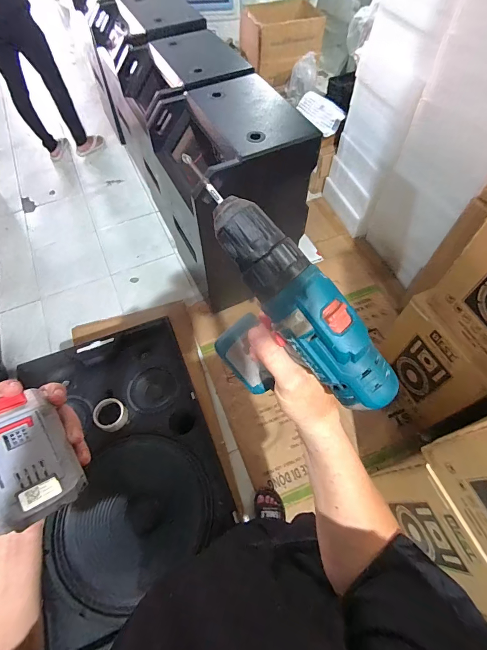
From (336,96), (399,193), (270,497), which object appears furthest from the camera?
(336,96)

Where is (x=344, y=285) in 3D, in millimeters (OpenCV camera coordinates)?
(571, -223, 1927)

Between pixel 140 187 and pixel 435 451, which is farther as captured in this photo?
pixel 140 187

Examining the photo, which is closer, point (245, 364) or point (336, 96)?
point (245, 364)

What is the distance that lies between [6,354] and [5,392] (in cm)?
173.6

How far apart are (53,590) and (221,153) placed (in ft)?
4.49

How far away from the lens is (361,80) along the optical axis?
171.1 cm

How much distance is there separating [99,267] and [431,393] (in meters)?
1.84

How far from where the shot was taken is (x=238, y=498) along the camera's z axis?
1.43m

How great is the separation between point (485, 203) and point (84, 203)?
2.29 meters

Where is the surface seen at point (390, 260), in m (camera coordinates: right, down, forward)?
(0.857, -0.373, 1.988)

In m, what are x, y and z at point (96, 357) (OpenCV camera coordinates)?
(-0.496, 0.110, 1.141)

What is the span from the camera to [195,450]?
3.324 feet

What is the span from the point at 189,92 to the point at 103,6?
3.545ft

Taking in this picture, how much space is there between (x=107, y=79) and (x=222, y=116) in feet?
4.79

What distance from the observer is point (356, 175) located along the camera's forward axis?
1990 millimetres

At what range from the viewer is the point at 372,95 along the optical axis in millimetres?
1678

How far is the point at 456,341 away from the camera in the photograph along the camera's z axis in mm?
1150

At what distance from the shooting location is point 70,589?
818mm

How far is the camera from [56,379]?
1.09 meters

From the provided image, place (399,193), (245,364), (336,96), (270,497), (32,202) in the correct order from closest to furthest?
1. (245,364)
2. (270,497)
3. (399,193)
4. (336,96)
5. (32,202)

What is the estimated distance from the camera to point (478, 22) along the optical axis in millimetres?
1137
